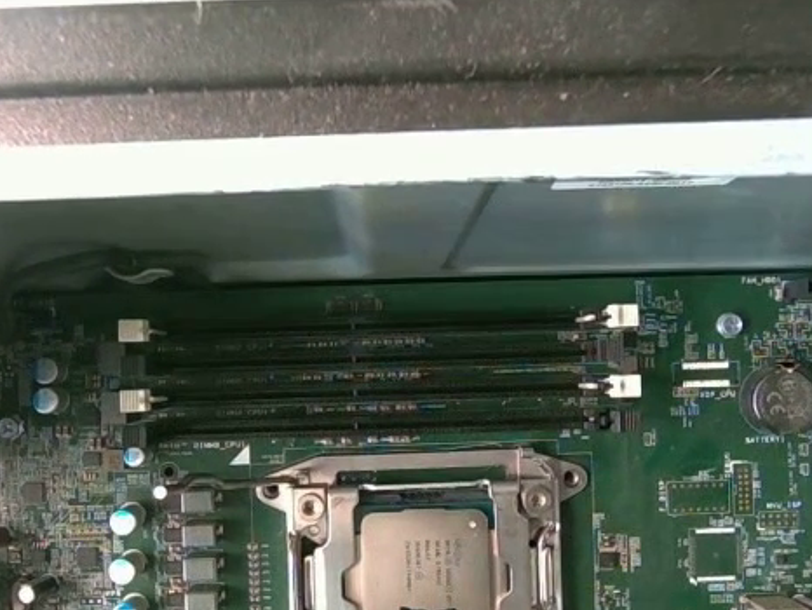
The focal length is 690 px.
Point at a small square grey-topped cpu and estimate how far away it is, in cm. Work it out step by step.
Position in the image: (422, 558)
Edges: (345, 583), (489, 576)
Span in pixels = sqrt((489 - 345)^2 + (583 - 576)^2) = 144 px
Physical span ≈ 4.4 cm
Depth = focal length * physical span / span in pixels = 690 * 4.4 / 144 = 21.1 cm
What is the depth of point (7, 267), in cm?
17.9
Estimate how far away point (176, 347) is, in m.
0.21
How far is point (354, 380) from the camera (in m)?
0.21
